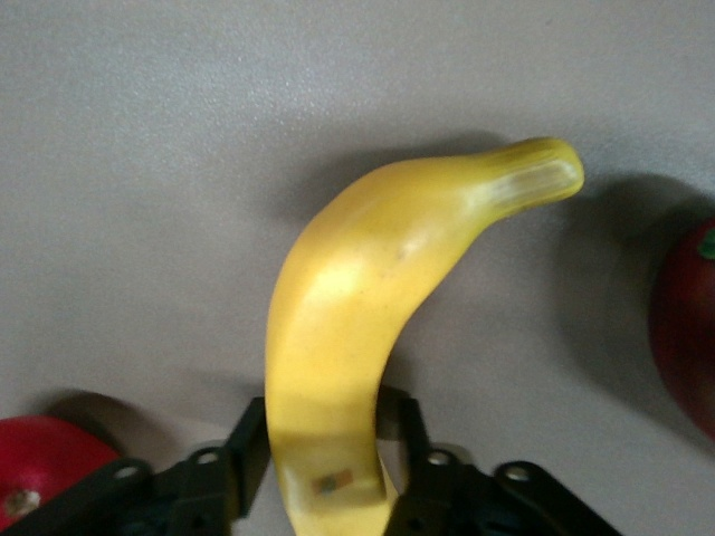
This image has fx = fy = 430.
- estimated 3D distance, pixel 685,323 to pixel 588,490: 8.9 cm
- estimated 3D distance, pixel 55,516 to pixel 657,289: 15.5 cm
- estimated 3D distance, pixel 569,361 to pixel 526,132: 7.8 cm
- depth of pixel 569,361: 14.8 cm
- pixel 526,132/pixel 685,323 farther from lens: Pixel 526,132
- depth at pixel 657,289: 11.6 cm
